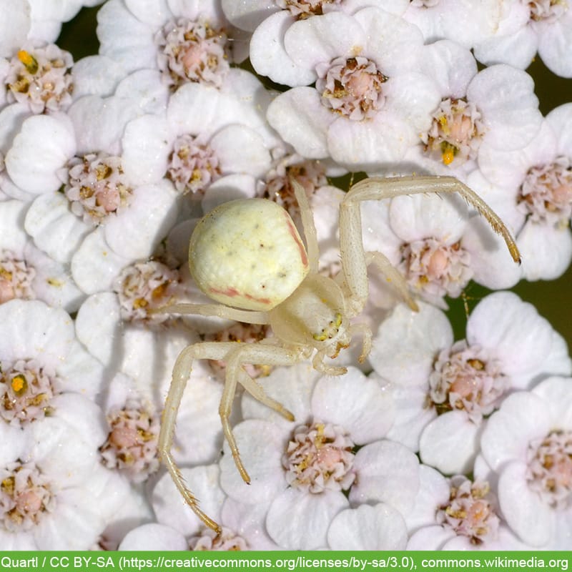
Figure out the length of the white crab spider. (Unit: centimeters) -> About 1.7 cm
